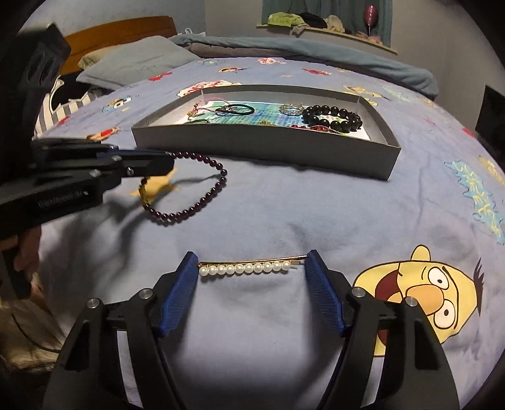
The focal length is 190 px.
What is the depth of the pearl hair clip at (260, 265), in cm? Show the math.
Actual span ≈ 6.2 cm
Edge pixels: (198, 270), (300, 263)
Span in the image = sqrt((300 - 198)^2 + (270 - 263)^2) = 102 px
Depth = focal length * actual span / span in the image = 190 * 6.2 / 102 = 11.5 cm
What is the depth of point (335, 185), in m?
0.144
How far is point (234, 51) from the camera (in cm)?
91.4
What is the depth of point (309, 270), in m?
0.102
